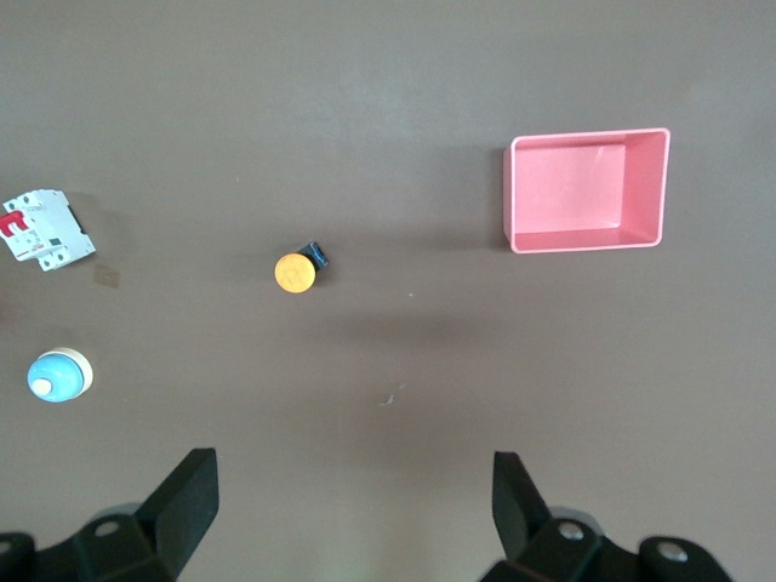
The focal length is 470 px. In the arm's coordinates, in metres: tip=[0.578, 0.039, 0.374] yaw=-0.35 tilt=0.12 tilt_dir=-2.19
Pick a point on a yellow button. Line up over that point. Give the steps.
Yellow button: at (294, 270)
Spot straight below the gripper: (388, 269)
Gap right in the image: about -0.088 m
Gap up in the image: about 0.015 m
Image right, in the arm's axes = (cos(yaw), sin(yaw)) = (cos(-0.35), sin(-0.35)) = (0.939, -0.343)
Image up, in the arm's axes = (-sin(yaw), cos(yaw)) = (0.343, 0.939)
Move = gap right * image right + gap up * image up = -0.088 * (0.939, -0.343) + 0.015 * (0.343, 0.939) = (-0.077, 0.044) m
New position = tip + move = (0.578, 0.039) + (-0.077, 0.044) = (0.501, 0.083) m
Length of the move = sqrt((-0.077)^2 + 0.044^2) = 0.089 m
Lined up already (within 0.02 m)? 0.089 >= 0.02, so no
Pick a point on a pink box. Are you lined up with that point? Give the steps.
Pink box: at (585, 189)
Spot straight below the gripper: (388, 269)
Gap right in the image: about 0.214 m
Gap up in the image: about 0.087 m
Image right, in the arm's axes = (cos(yaw), sin(yaw)) = (cos(-0.35), sin(-0.35)) = (0.939, -0.343)
Image up, in the arm's axes = (-sin(yaw), cos(yaw)) = (0.343, 0.939)
Move = gap right * image right + gap up * image up = 0.214 * (0.939, -0.343) + 0.087 * (0.343, 0.939) = (0.231, 0.008) m
New position = tip + move = (0.578, 0.039) + (0.231, 0.008) = (0.809, 0.047) m
Length of the move = sqrt(0.231^2 + 0.008^2) = 0.231 m
Lined up (within 0.02 m)? 0.231 >= 0.02, so no
